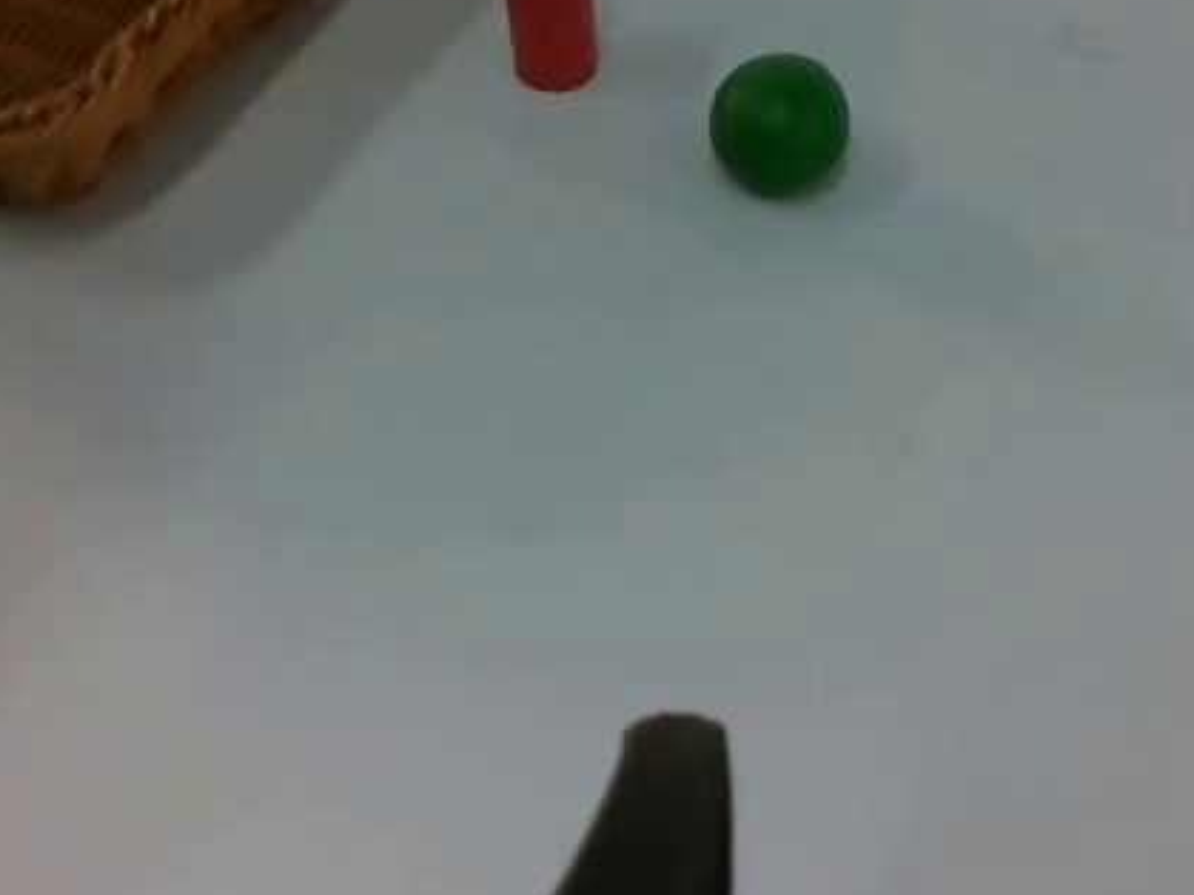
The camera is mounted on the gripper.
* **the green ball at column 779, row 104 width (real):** 4.3 cm
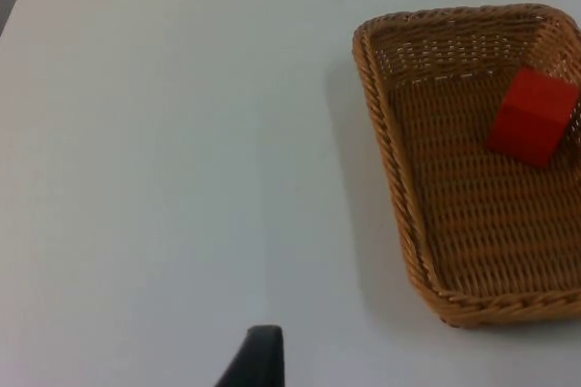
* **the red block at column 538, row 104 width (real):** 4.9 cm
